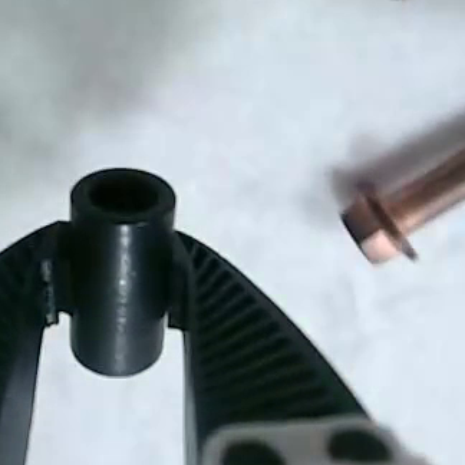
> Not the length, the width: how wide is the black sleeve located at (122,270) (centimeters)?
Something like 2.7 centimeters.
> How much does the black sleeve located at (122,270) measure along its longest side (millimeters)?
I make the black sleeve located at (122,270) about 40 millimeters.
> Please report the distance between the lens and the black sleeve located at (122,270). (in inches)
Approximately 4.6 inches.
